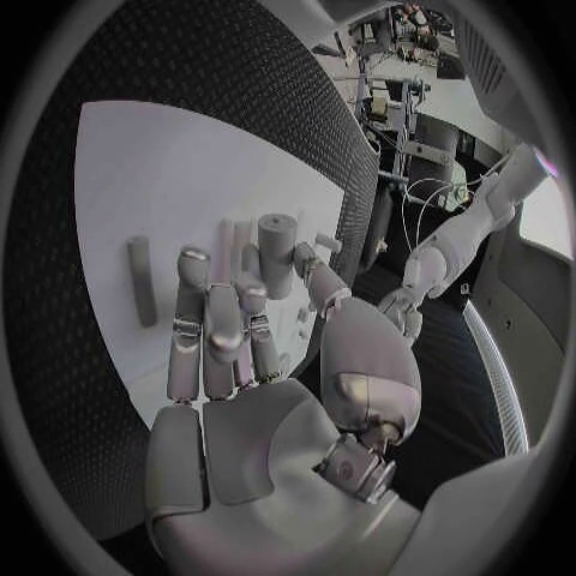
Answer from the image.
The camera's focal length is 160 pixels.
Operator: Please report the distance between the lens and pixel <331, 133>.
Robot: 216 millimetres
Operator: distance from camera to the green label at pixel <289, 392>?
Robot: not found
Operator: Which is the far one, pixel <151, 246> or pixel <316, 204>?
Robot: pixel <316, 204>
